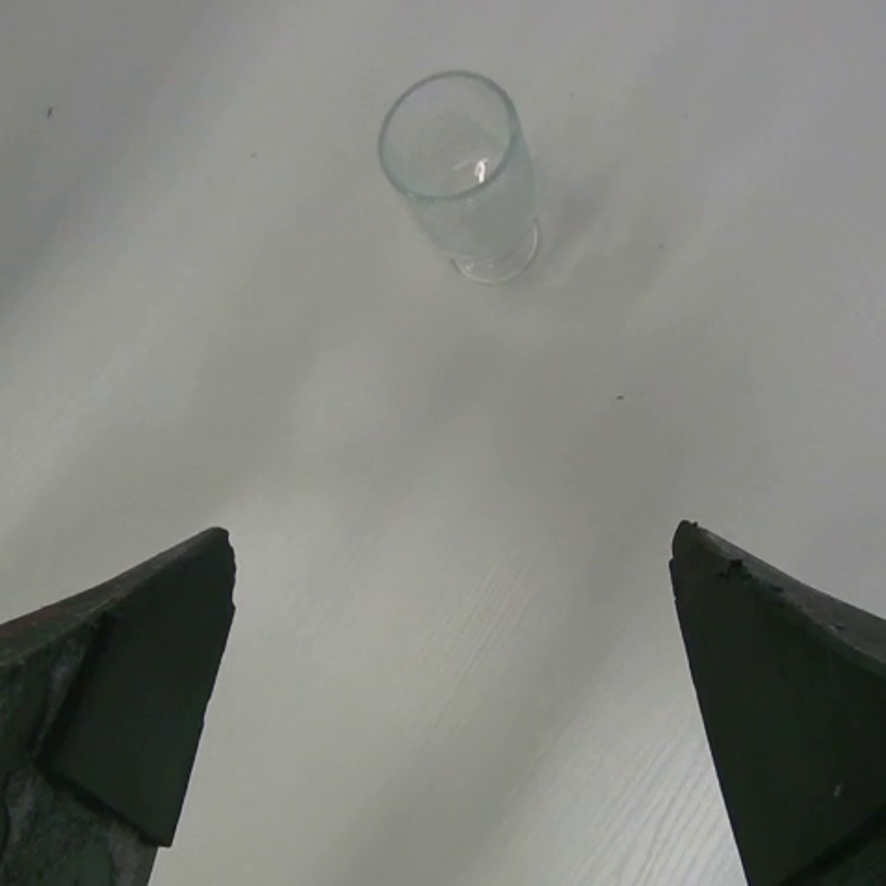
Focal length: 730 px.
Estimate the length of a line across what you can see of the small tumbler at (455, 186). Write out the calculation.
True size: about 6.0 cm
Edges: (414, 214), (523, 141)
Size in pixels = sqrt((523 - 414)^2 + (214 - 141)^2) = 131 px
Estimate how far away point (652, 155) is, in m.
0.433
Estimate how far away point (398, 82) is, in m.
0.479
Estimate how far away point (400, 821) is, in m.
0.394
